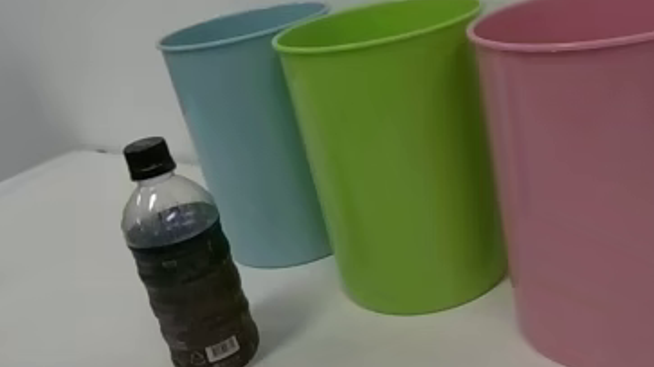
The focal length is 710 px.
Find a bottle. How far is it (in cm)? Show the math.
Location: (190, 267)
Endpoints: (140, 274), (227, 241)
Span in pixels = √((227 − 140)² + (274 − 241)²) = 93 px
Physical span ≈ 6.5 cm
Distance from the camera = focal length × physical span / span in pixels = 710 × 6.5 / 93 = 49.6 cm
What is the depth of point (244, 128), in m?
0.624
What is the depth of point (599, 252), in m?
0.424
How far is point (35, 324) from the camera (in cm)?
66.9
